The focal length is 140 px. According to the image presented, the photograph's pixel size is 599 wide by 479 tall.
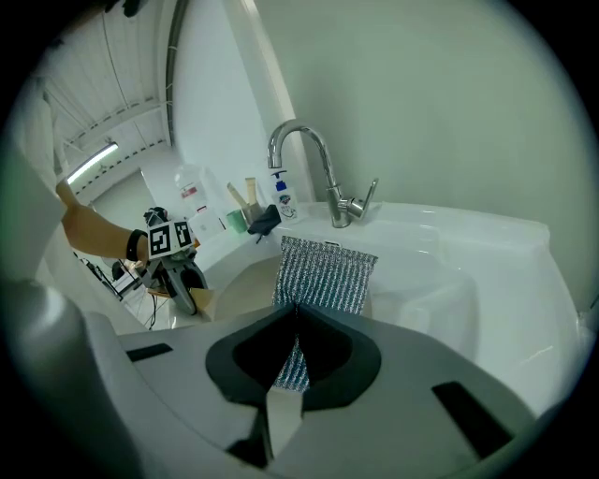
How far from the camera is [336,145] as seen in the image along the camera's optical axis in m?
0.44

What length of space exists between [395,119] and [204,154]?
4.787 ft

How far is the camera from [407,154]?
0.30 m

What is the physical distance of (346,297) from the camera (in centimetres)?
11.0

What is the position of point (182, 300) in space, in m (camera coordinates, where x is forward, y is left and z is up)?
(0.215, 0.229, -0.125)

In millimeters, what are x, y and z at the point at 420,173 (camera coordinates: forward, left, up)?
(303, -337, 176)

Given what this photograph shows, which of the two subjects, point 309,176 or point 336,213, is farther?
point 309,176

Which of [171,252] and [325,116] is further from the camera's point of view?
[325,116]

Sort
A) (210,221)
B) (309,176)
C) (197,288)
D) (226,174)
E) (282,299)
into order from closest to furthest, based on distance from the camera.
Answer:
(282,299), (197,288), (309,176), (226,174), (210,221)

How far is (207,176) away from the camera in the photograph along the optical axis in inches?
50.54

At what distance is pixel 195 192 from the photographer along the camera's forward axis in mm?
1222

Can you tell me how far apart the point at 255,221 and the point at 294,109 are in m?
0.49

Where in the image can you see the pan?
(238, 293)

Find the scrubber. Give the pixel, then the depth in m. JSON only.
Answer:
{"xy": [322, 272], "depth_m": 0.117}

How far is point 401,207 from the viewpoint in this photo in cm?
28.1

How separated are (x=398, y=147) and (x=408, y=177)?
0.298 feet

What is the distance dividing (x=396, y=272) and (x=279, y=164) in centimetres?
30.2

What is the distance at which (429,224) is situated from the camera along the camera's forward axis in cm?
24.3

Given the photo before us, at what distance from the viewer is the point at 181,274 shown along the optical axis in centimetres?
24.0
